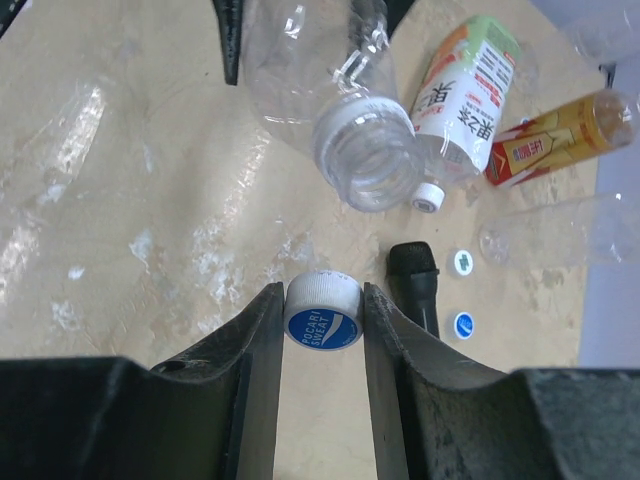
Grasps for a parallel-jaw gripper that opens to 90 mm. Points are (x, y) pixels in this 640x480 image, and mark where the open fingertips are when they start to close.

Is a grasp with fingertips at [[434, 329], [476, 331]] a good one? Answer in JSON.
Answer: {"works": true}

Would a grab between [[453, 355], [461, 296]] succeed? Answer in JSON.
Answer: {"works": true}

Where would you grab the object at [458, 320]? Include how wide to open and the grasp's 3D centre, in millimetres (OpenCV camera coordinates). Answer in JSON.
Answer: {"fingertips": [[456, 347], [457, 303]], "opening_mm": 48, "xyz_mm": [143, 88, 435]}

